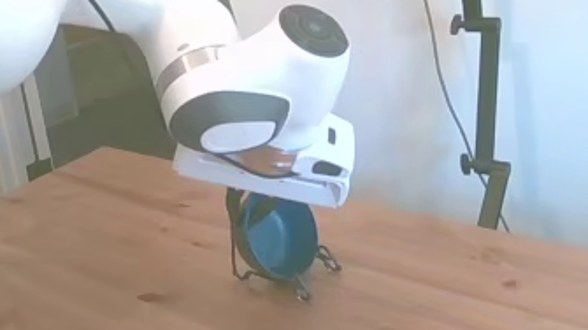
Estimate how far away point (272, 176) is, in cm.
75.7
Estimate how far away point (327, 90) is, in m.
0.623
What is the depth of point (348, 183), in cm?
73.3
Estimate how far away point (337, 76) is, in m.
0.618
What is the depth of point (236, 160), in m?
0.751
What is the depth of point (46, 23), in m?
0.494
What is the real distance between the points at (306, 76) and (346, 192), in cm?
20.2
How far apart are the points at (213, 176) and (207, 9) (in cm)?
21.4
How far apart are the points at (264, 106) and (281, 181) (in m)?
0.186
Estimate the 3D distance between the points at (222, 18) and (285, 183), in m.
0.218
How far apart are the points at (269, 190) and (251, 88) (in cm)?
21.5
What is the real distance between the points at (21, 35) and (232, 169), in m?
0.351
